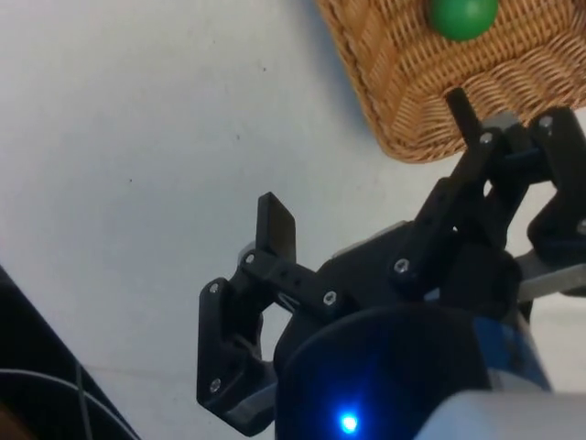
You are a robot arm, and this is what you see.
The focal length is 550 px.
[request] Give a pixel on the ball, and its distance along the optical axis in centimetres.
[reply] [464, 16], 37.1 centimeters
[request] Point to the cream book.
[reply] I don't see a cream book.
